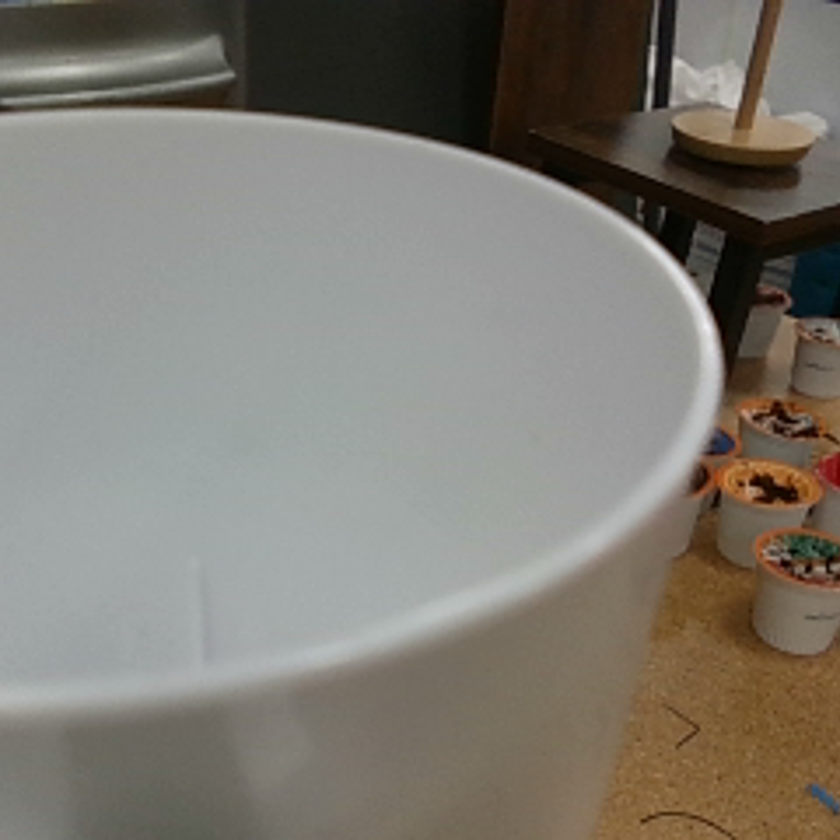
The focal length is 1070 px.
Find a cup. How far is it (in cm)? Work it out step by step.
Pixel: (803, 565)
Opposite edges: (799, 530), (799, 652)
Size in the image = 652 - 530 = 122 px
Physical size ≈ 5.8 cm
Depth = focal length × physical size / size in the image = 1070 × 5.8 / 122 = 50.9 cm
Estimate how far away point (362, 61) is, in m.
0.738
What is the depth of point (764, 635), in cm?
50.1
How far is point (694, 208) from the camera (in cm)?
61.5
